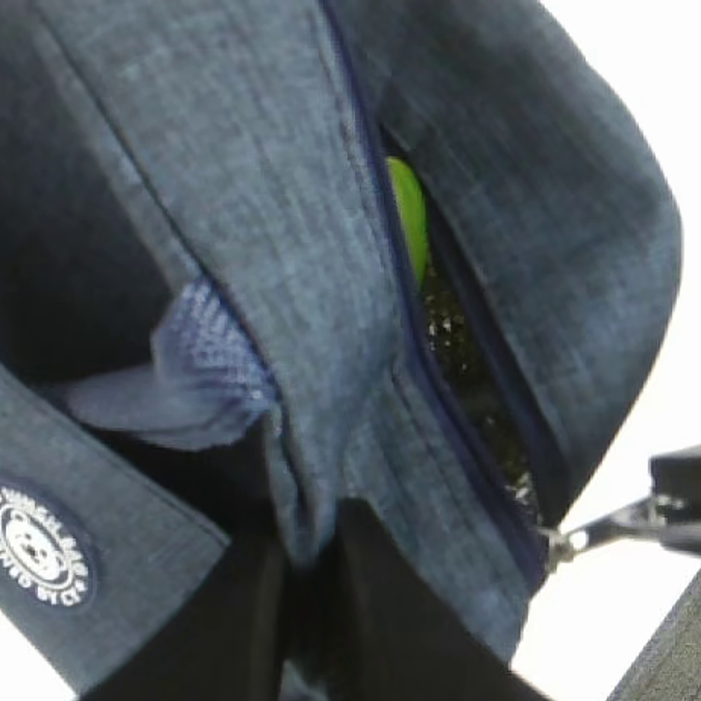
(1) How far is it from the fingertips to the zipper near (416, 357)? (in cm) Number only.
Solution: 3.4
